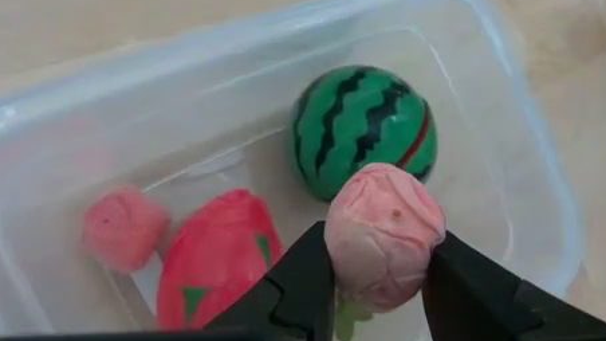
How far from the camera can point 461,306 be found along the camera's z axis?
0.074m

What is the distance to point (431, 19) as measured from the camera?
0.252 metres

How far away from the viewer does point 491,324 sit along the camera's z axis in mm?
62

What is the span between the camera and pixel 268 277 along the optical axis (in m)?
0.078

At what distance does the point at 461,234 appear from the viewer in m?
0.237

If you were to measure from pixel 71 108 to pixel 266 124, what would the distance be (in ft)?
0.252

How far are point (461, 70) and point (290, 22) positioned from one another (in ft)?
0.363

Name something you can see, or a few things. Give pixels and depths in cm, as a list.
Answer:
- green striped ball [362, 129]: 15.3 cm
- pink ball [384, 234]: 8.2 cm

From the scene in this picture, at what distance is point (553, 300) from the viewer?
6.4cm

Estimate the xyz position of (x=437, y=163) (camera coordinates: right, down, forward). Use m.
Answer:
(0.076, -0.004, 0.238)

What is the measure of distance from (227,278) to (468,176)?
0.164 m

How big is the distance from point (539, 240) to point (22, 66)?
0.282 metres

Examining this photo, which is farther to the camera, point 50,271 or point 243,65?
point 243,65

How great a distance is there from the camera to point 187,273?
0.460 ft

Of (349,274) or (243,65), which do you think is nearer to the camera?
(349,274)

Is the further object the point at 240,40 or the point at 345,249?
the point at 240,40

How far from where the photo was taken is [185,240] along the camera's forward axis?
0.148 m

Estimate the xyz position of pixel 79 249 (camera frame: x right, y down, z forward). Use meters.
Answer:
(-0.082, 0.029, 0.168)
